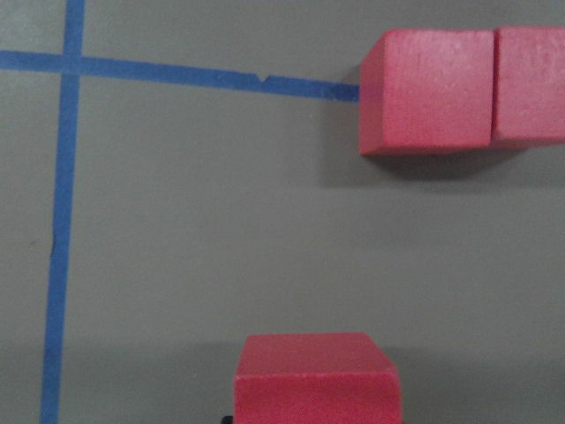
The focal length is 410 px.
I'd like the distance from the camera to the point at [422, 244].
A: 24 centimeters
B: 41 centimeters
A
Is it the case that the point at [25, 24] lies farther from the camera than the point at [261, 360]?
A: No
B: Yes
B
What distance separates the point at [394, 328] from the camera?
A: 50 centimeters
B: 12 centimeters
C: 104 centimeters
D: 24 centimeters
D
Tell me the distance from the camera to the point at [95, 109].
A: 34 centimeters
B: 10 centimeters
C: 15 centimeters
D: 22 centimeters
D
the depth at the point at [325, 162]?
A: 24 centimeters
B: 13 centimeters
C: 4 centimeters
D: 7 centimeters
A
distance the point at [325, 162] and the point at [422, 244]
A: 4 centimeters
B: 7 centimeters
B
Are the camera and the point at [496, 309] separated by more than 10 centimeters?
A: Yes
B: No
A
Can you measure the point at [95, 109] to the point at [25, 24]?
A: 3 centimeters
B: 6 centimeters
B
